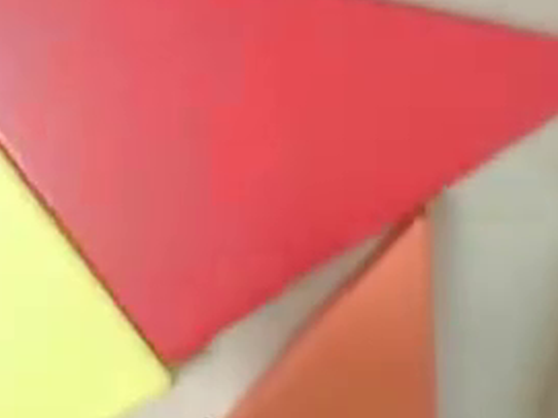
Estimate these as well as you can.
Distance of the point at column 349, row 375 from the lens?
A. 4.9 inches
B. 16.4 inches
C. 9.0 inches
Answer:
A
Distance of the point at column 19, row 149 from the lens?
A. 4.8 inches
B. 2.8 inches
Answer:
A
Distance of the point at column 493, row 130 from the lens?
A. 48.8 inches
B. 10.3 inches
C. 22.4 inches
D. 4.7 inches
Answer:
D
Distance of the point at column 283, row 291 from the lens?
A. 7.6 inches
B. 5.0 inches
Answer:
B
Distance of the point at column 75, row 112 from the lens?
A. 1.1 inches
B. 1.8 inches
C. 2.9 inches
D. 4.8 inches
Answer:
D
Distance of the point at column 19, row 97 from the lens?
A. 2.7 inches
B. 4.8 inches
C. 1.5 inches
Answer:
B
